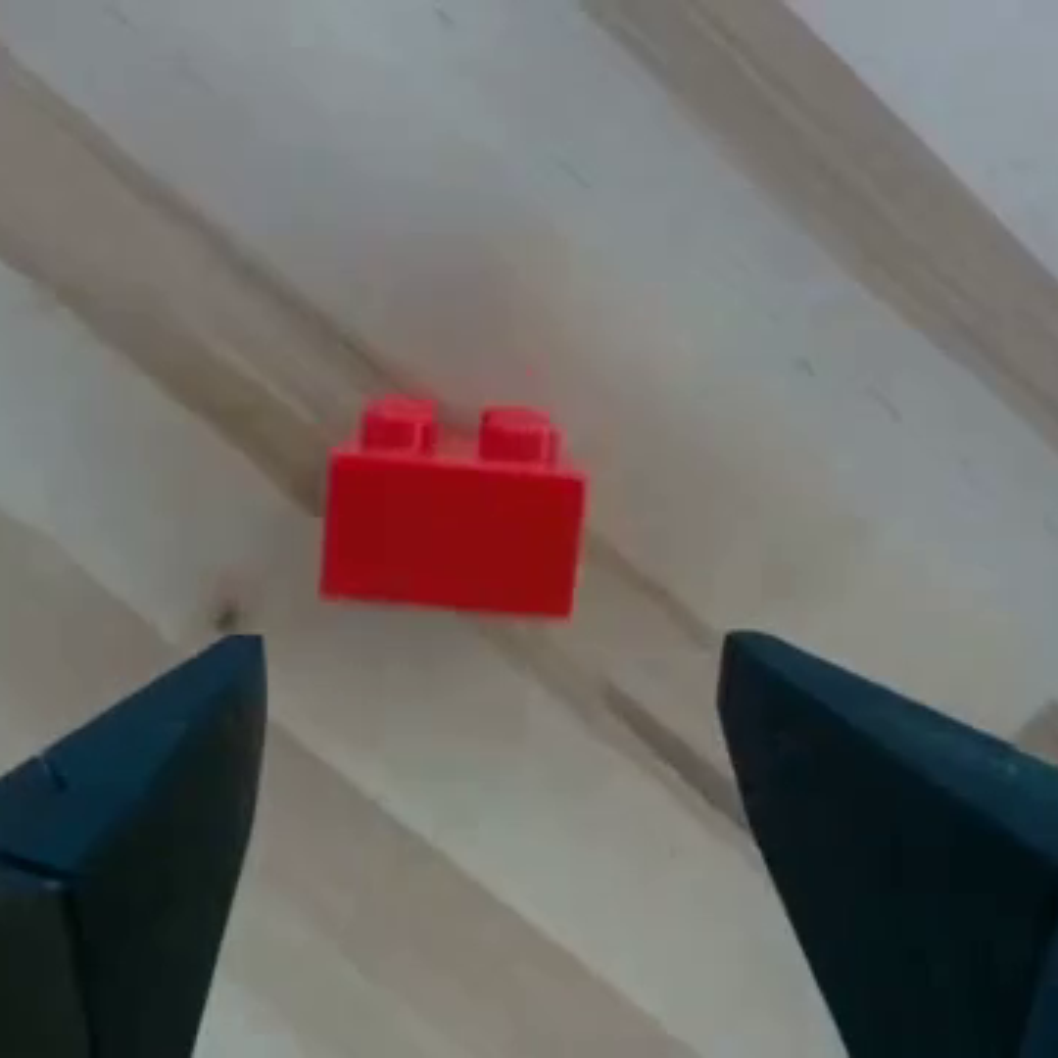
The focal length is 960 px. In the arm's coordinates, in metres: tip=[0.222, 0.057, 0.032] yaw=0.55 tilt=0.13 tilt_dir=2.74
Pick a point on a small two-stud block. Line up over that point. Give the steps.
Small two-stud block: pixel (454, 524)
Going straight down, the gripper lands at: (519, 645)
Gap right in the picture ≈ -0.009 m
Gap up in the picture ≈ 0.015 m
Picture right, in the arm's axes = (cos(yaw), sin(yaw)) = (cos(0.55), sin(0.55)) = (0.853, 0.523)
Picture up, in the arm's axes = (-sin(yaw), cos(yaw)) = (-0.523, 0.853)
Move = gap right · picture right + gap up · picture up = -0.009 · (0.853, 0.523) + 0.015 · (-0.523, 0.853) = (-0.016, 0.008) m
Target = tip + move = (0.222, 0.057) + (-0.016, 0.008) = (0.206, 0.065) m
Length of the move = √((-0.016)² + 0.008²) = 0.018 m
Lined up before moving (within 0.02 m)? 0.018 < 0.02, so yes
